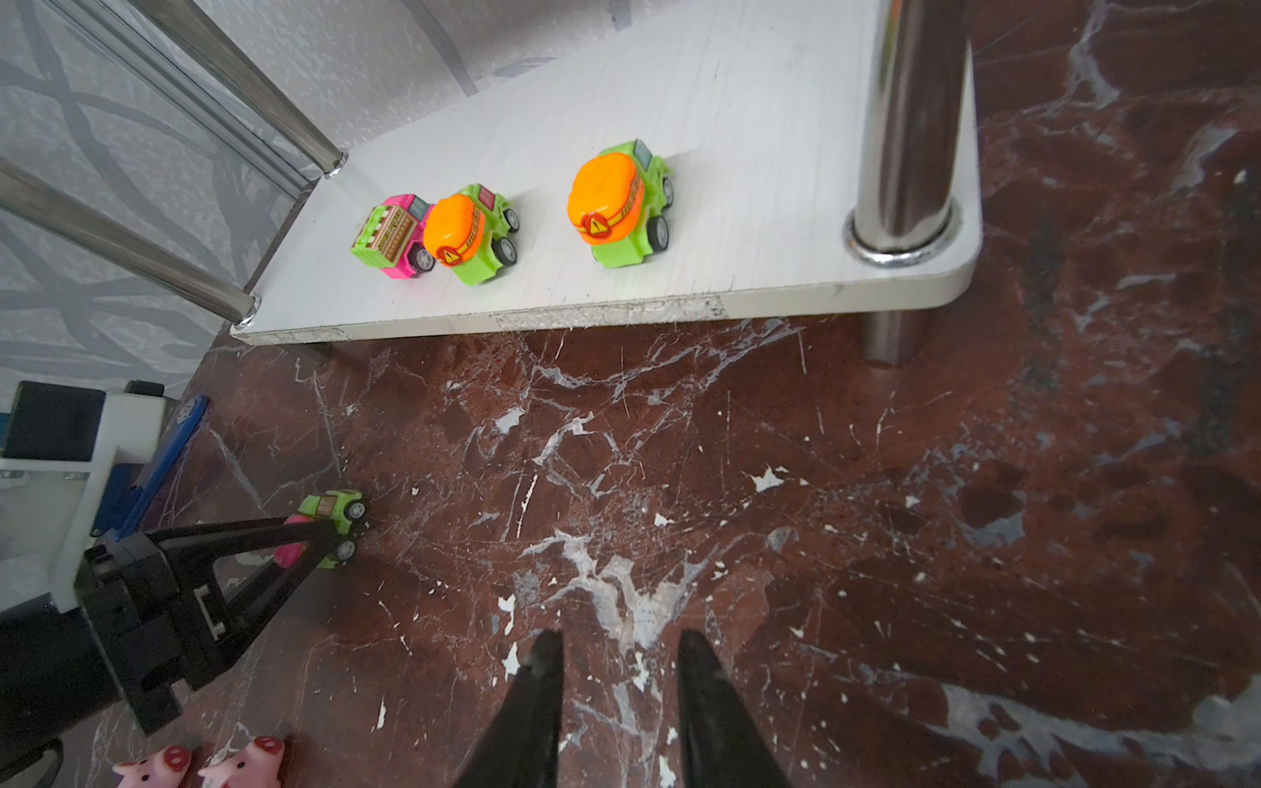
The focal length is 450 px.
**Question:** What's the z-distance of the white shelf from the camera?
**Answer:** 19.4 cm

